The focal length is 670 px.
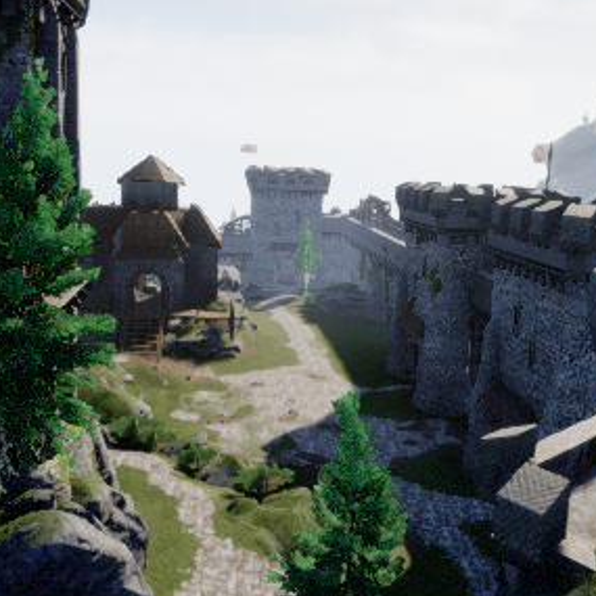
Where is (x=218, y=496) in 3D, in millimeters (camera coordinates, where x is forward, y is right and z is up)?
(35198, -3648, -9799)

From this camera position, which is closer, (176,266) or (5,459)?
(5,459)

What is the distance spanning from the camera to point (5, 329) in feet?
59.0

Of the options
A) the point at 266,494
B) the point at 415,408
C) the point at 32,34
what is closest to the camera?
the point at 32,34

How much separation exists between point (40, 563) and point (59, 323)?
7.21 metres

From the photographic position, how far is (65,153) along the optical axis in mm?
18813

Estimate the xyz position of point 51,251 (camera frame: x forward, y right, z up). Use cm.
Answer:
(1841, -622, 127)

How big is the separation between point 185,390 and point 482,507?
26086 mm

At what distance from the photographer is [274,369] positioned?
60.9 meters

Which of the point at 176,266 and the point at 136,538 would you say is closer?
the point at 136,538

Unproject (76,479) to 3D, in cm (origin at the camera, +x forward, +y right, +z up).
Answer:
(2763, -817, -682)

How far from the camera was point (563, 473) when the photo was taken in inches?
799

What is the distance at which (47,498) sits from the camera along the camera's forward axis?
23070 millimetres

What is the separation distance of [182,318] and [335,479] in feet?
142

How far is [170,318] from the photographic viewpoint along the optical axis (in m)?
63.5

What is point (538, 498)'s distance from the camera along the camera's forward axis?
1600 centimetres

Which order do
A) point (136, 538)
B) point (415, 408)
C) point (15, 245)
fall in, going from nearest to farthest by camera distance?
point (15, 245) → point (136, 538) → point (415, 408)

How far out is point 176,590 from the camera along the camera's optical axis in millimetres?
27601

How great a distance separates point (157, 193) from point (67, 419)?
4777 cm

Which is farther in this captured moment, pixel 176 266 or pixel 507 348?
pixel 176 266

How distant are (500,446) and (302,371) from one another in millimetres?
41569

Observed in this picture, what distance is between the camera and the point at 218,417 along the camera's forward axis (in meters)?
49.9

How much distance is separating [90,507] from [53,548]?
17.3 feet
